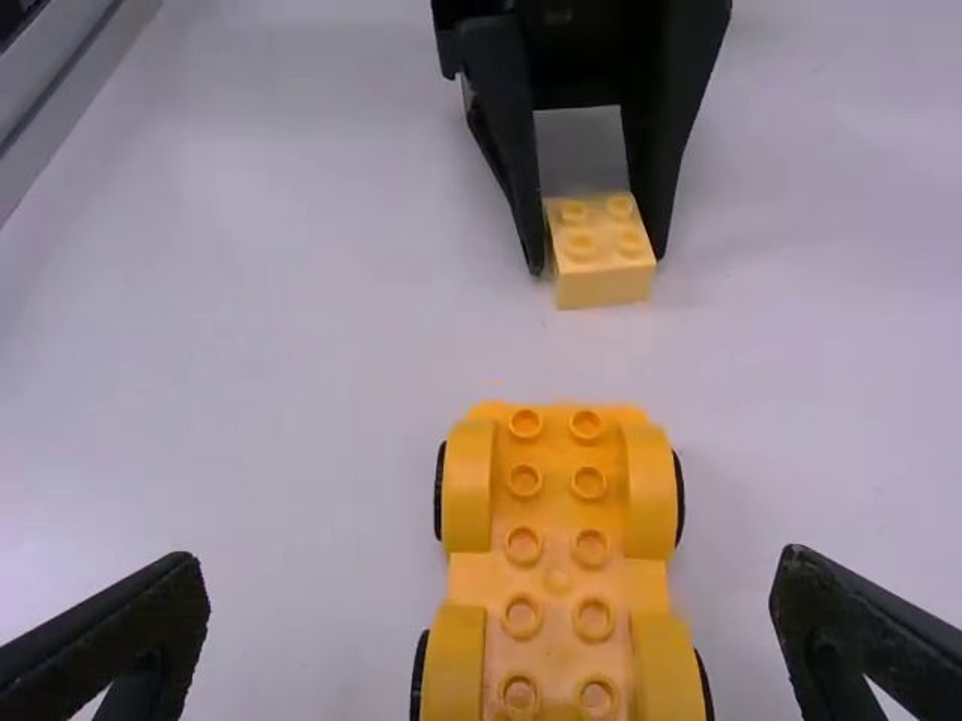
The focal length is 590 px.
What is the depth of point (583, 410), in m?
0.15
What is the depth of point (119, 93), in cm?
29.8
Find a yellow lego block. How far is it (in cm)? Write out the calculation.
Position in the image: (606, 262)
Edge pixels: (596, 197), (609, 303)
Size in pixels = sqrt((609 - 596)^2 + (303 - 197)^2) = 107 px
Actual size: about 3.7 cm
Depth = focal length * actual size / size in pixels = 590 * 3.7 / 107 = 20.4 cm
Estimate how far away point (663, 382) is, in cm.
18.8
